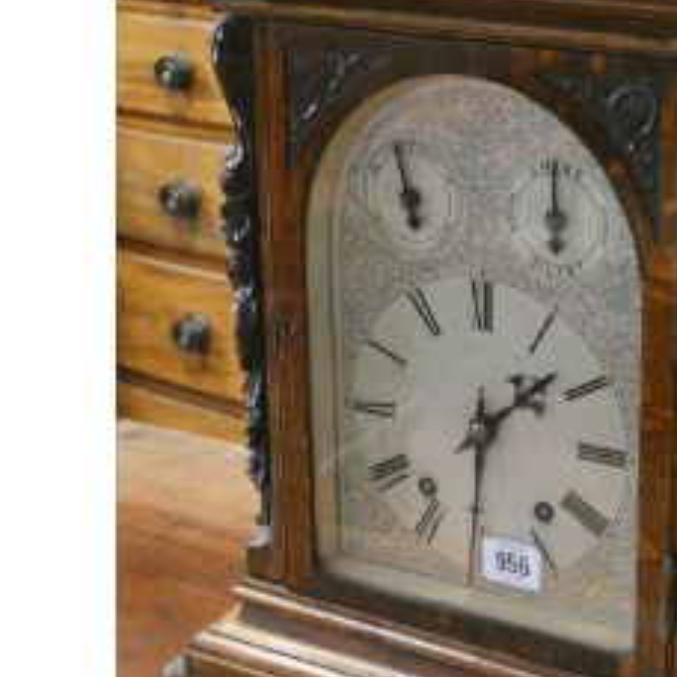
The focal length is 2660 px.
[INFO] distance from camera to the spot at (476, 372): 4.1 ft.
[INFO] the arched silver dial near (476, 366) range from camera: 4.1 ft.
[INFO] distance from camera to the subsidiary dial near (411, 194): 4.1 ft.
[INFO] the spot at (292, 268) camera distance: 4.2 ft.
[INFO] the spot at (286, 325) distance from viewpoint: 4.2 ft.
